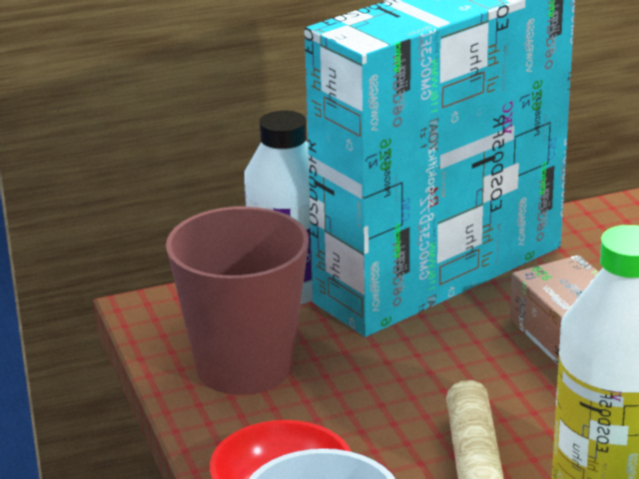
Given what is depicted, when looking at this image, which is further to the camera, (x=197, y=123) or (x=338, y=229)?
(x=197, y=123)

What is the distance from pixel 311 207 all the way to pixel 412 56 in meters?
0.130

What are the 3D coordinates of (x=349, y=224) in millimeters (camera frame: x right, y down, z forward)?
(19, -10, 1041)

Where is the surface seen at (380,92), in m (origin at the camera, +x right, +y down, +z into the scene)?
(0.037, -0.088, 0.993)

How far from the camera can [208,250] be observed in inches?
40.86

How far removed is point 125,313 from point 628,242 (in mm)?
396

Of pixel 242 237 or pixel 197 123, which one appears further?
pixel 197 123

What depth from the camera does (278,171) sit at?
3.491 ft

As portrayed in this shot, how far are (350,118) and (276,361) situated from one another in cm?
15.4

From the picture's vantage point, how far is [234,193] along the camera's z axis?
1498mm

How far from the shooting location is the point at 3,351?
2374 mm

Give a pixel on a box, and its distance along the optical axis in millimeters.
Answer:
(433,150), 1042 millimeters

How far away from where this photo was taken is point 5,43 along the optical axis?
1357 mm

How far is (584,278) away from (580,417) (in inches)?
8.45

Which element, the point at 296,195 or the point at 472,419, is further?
the point at 296,195

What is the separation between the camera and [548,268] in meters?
1.070

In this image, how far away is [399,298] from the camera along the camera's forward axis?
1077 millimetres

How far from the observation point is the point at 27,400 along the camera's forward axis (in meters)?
2.269
